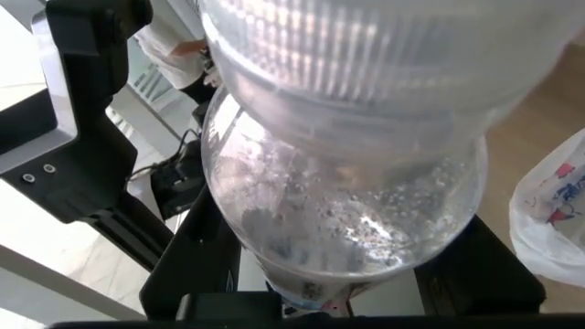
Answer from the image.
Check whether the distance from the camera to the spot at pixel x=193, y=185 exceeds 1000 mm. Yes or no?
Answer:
no
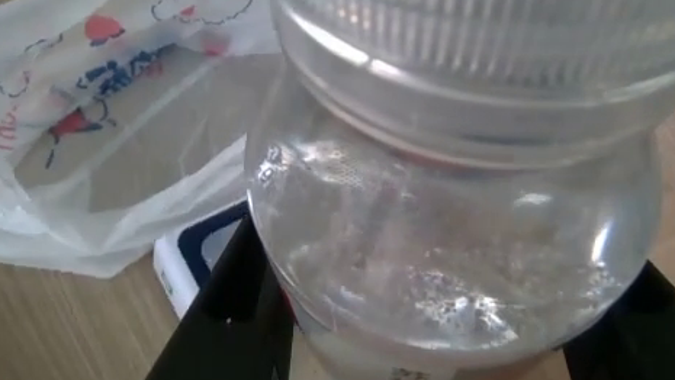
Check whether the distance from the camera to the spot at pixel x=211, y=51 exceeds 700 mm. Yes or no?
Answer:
no
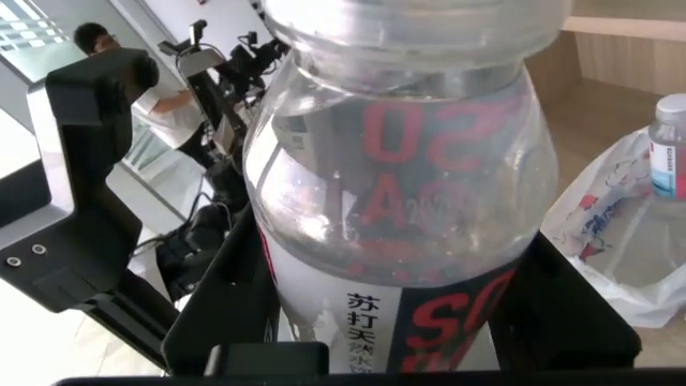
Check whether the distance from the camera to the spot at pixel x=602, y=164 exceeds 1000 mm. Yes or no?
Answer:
no
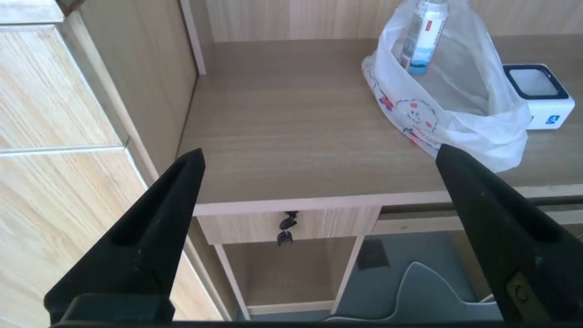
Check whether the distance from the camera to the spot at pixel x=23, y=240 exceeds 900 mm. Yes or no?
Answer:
no
